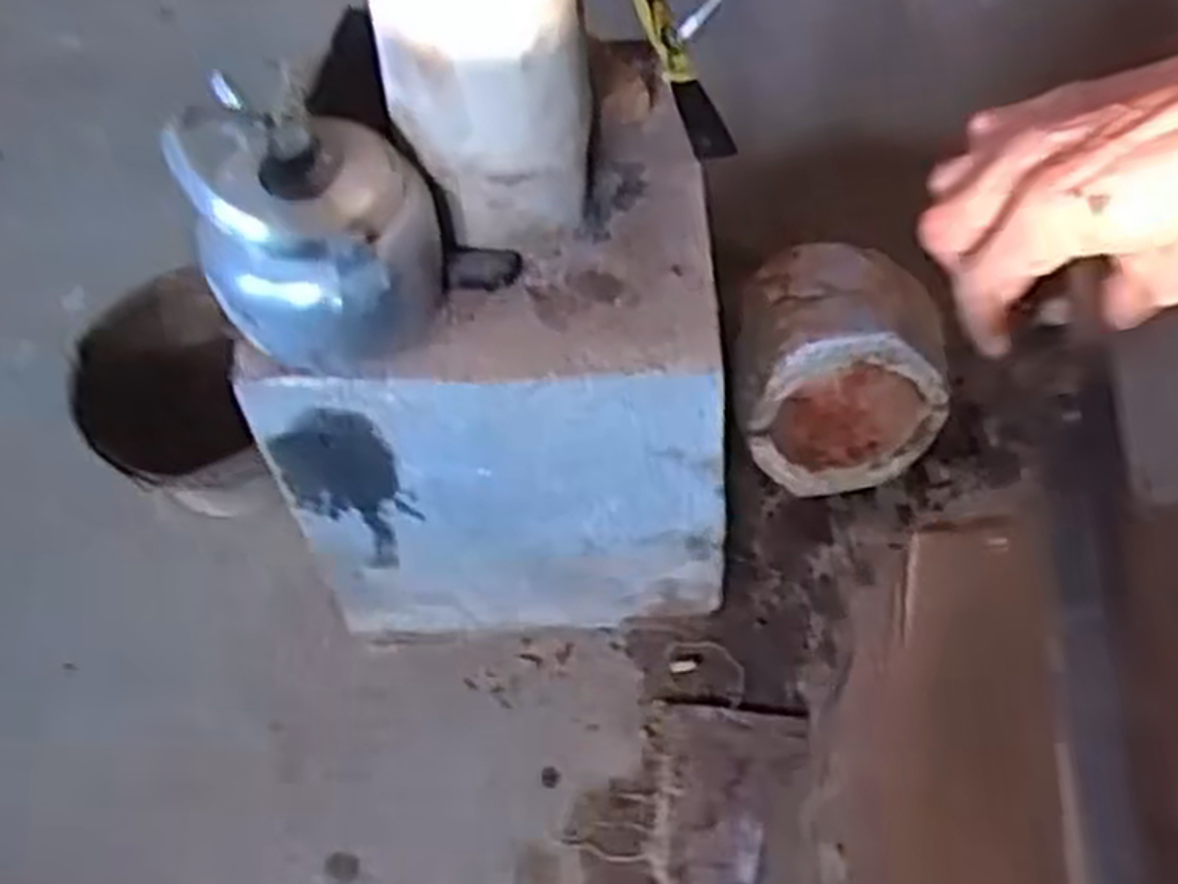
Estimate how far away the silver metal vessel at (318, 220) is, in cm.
82.1
